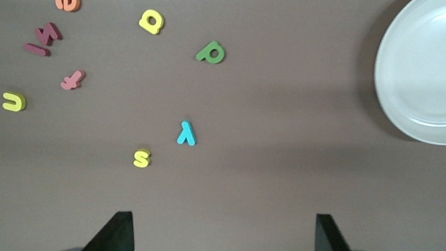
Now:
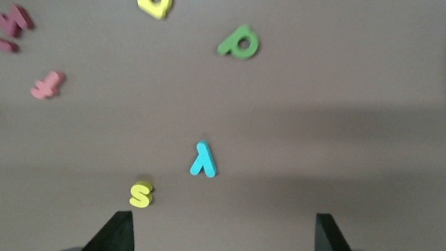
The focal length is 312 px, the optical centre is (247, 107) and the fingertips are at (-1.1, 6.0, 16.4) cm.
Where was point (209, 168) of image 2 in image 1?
[190, 139]
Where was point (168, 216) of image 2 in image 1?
[162, 173]
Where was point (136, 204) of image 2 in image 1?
[138, 164]
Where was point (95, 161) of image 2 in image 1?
[107, 134]
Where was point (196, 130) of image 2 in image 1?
[181, 112]
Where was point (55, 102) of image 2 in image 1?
[77, 92]
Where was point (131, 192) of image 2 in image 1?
[135, 156]
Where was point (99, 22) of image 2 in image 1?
[110, 36]
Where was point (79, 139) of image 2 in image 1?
[95, 118]
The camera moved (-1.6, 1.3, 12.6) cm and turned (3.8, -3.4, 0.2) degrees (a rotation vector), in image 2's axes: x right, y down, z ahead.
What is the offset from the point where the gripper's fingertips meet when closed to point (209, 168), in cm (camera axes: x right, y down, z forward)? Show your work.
In image 1: (190, 139)
Lens distortion: small
With the camera's turn undone = (190, 139) rotated by (-3.8, 3.4, -0.2) degrees = (209, 160)
Disparity in y = 160 - 168 = -8 px, too small to triangulate
Depth ≈ 28.7 cm
Right of the camera = (x - centre x) × depth / focal length = (209 - 247) × 28.7 / 312 = -3.5 cm
Down from the camera = (y - centre y) × depth / focal length = (168 - 107) × 28.7 / 312 = 5.6 cm
Offset = (right, down, depth) - fingertips = (-3.5, 5.6, 28.7) - (-1.1, 6.0, 16.4) = (-2.4, -0.4, 12.3) cm
Between the fingers? no
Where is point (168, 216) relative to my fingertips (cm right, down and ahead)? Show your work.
In image 1: (162, 173)
Lens distortion: small
With the camera's turn undone = (162, 173) rotated by (-3.8, 3.4, -0.2) degrees = (181, 194)
Disparity in y = 194 - 216 = -22 px
Pixels from centre = 194 - 107 = 87 px
Depth = (focal length × move down - pixels from centre × move ahead) / disparity = (312 × 1.3 - 87 × 12.6) / (-22) = (405.6 - 1096.2) / (-22) = -690.6 / (-22) = 31.4 cm
Right of the camera = (x - centre x) × depth / focal length = (168 - 247) × 31.4 / 312 = -8.0 cm
Down from the camera = (y - centre y) × depth / focal length = (216 - 107) × 31.4 / 312 = 11.0 cm
Offset = (right, down, depth) - fingertips = (-8.0, 11.0, 31.4) - (-1.1, 6.0, 16.4) = (-6.9, 5.0, 15.0) cm
Between the fingers? no
